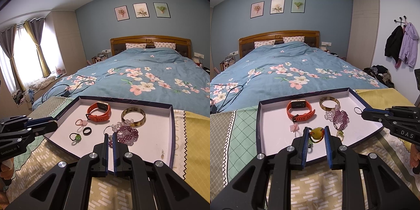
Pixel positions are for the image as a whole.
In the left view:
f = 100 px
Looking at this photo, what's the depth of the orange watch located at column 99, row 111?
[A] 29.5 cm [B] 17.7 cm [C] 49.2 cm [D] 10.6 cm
[A]

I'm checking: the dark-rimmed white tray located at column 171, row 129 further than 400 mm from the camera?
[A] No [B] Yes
[A]

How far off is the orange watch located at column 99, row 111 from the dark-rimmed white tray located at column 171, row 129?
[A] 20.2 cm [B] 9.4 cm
[A]

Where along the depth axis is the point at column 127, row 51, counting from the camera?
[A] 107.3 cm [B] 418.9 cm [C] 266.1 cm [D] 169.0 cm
[D]

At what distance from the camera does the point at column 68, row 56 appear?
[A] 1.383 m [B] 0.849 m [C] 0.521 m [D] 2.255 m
[D]

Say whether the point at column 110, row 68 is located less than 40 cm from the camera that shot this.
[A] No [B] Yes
[A]

